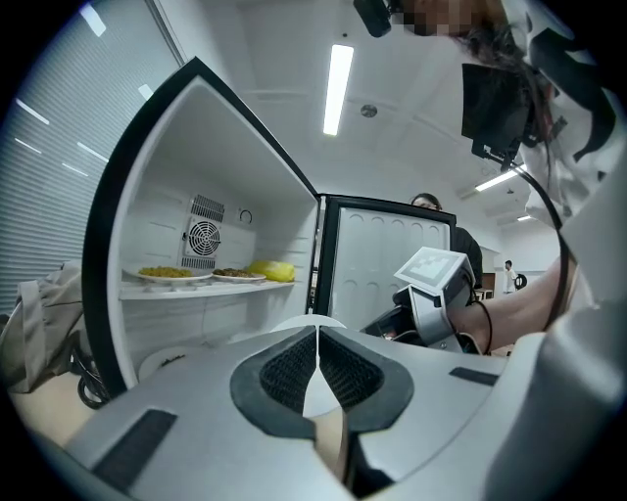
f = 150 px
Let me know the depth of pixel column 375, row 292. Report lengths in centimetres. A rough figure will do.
Roughly 37 centimetres.

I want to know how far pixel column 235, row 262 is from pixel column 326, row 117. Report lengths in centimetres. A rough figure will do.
Roughly 214 centimetres.

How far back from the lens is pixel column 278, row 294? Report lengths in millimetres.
Roughly 408 millimetres.

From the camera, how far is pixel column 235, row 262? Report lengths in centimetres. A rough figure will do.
Roughly 40 centimetres.

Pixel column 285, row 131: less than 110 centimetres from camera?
Nope.

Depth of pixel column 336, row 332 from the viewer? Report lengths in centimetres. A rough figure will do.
Roughly 9 centimetres.

